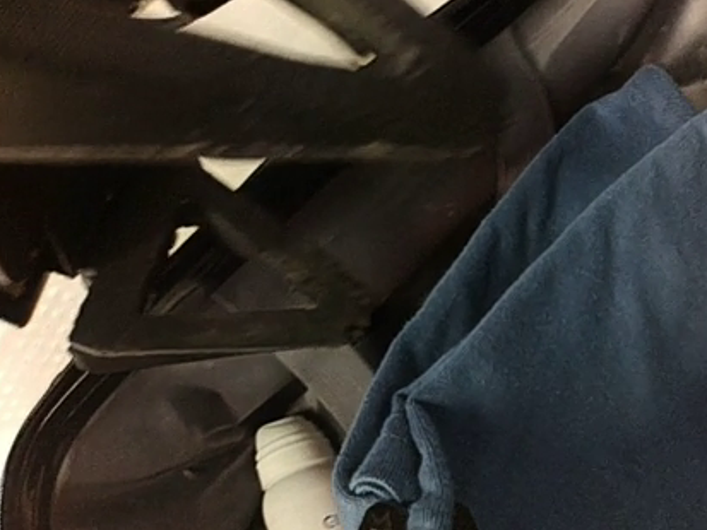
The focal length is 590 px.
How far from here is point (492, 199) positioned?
0.682 feet

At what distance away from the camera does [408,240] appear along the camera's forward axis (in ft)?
0.663

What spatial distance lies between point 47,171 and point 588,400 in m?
0.127

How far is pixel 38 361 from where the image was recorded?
13.27 inches

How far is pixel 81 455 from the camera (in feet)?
0.619

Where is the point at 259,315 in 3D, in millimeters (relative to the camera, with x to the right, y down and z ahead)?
(-24, 13, 150)

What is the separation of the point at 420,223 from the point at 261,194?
0.056m

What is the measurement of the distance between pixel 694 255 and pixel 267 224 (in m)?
0.115

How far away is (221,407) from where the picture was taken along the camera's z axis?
0.220 meters

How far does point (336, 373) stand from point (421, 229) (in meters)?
0.060

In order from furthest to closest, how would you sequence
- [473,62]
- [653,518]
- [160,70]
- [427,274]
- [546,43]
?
[427,274], [546,43], [653,518], [473,62], [160,70]

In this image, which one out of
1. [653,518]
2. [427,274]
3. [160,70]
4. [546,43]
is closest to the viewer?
[160,70]

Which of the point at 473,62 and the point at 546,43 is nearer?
the point at 473,62

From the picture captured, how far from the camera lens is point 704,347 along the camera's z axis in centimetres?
13.1

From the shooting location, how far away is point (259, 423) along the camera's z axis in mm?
242

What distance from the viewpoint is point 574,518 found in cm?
12.4

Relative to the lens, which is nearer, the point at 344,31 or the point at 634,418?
the point at 344,31

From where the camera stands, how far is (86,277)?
0.487 ft

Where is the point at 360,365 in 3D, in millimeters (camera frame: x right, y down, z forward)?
(2, 36, 210)

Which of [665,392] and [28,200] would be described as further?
[665,392]

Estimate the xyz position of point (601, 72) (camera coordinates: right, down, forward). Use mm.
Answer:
(94, -73, 202)

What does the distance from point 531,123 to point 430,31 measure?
0.125 meters

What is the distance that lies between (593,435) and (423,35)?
100 mm
